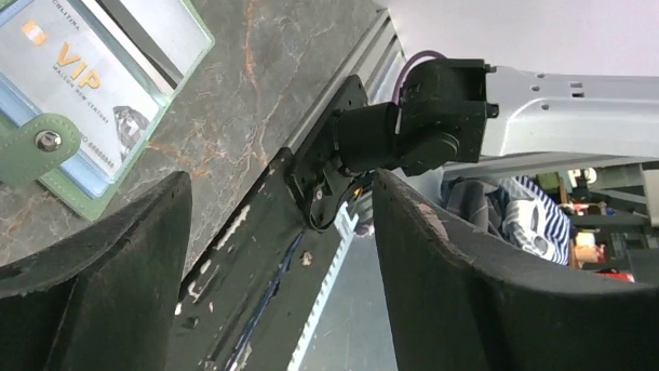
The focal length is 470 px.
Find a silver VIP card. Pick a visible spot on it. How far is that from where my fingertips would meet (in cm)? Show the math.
Where the fingertips would meet: at (280, 182), depth ~ 14.9 cm
Silver VIP card: at (44, 49), depth ~ 22.2 cm
Forward = object depth - fingertip depth = 22.2 - 14.9 = 7.3 cm
Right of the fingertips ~ -11.3 cm
Down from the fingertips ~ -5.4 cm
Total distance = sqrt(forward**2 + right**2 + down**2) = sqrt(7.3**2 + (-11.3)**2 + (-5.4)**2) = 14.5 cm
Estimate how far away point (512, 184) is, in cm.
78.1
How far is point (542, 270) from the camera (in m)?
0.071
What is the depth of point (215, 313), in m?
0.297
